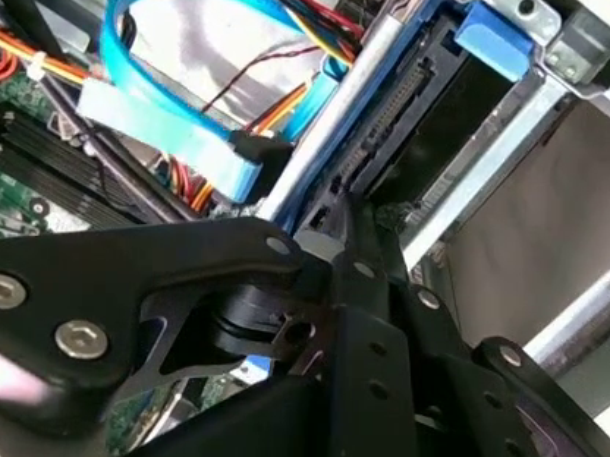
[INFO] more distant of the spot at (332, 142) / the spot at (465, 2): the spot at (332, 142)
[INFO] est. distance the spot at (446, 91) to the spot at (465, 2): 0.020 meters
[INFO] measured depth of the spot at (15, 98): 0.302 meters
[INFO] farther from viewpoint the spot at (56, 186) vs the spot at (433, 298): the spot at (56, 186)
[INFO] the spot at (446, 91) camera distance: 0.140 meters
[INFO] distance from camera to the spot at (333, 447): 0.068 meters
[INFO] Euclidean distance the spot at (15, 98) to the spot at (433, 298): 0.261 meters
